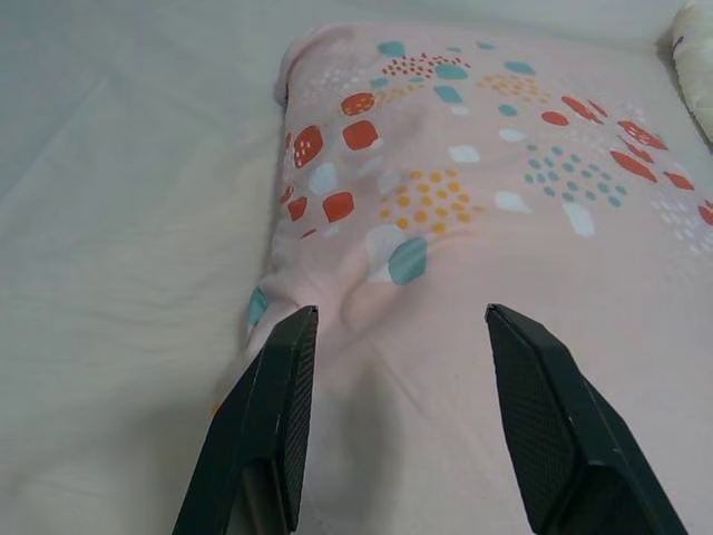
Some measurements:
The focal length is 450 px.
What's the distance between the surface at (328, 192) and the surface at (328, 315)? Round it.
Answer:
11 centimetres
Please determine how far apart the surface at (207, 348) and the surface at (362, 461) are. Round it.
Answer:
20 centimetres
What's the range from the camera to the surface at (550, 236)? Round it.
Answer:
23 centimetres
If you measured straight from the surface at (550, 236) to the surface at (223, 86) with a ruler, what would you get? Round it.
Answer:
45 centimetres
